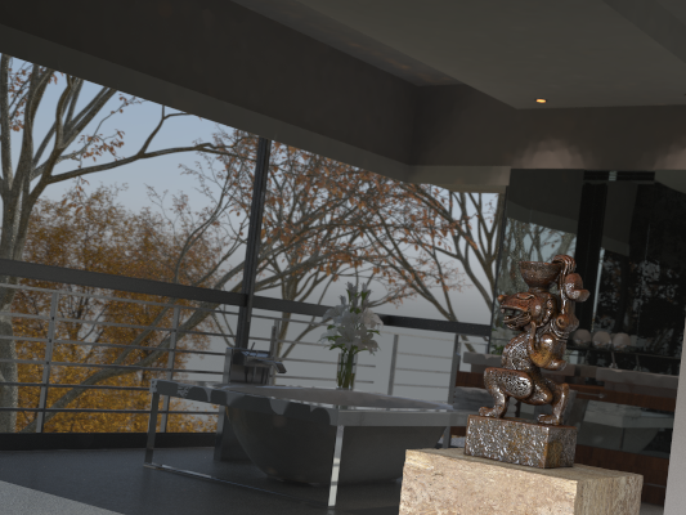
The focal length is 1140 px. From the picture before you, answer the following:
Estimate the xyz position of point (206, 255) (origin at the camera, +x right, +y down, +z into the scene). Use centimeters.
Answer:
(-57, -1, 476)

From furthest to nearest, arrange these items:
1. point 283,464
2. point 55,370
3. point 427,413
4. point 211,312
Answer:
point 55,370
point 211,312
point 283,464
point 427,413

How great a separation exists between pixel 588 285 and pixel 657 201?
1.12 ft

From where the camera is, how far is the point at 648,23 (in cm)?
375

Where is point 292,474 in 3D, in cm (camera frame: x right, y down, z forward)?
(-19, 84, 436)

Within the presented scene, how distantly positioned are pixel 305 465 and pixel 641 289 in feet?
4.79

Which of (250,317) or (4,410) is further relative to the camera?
(4,410)

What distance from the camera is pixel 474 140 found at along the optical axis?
407 cm

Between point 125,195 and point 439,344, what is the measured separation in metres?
1.77

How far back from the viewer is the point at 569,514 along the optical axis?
1.82 meters

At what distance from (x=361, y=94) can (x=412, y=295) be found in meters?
0.82

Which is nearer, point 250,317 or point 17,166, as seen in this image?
point 250,317

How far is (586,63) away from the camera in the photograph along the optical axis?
3.86 meters

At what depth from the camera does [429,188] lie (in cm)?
416

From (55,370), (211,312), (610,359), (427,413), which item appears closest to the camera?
(610,359)

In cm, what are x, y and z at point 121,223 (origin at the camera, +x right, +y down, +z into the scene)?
(-99, -15, 507)

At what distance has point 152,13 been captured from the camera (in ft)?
16.8

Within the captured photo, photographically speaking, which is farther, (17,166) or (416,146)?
(17,166)

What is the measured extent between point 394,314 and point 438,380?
31 centimetres

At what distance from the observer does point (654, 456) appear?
356 centimetres

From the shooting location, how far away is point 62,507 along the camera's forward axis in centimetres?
484

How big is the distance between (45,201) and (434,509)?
383cm

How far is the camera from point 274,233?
4557 millimetres
